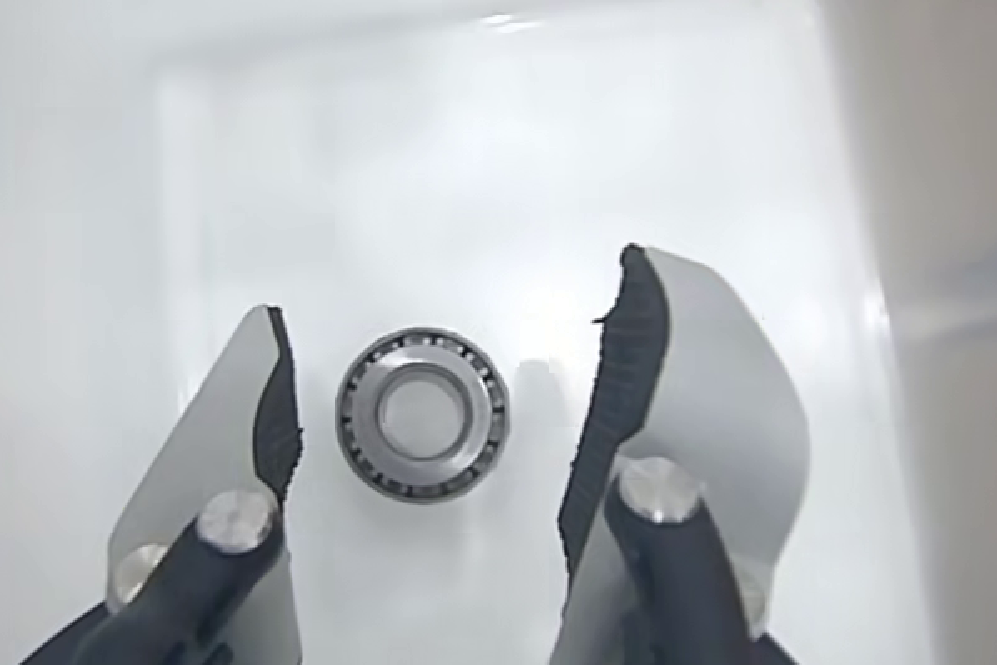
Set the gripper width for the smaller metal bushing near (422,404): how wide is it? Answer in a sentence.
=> The width of the smaller metal bushing near (422,404) is 3.7 cm.
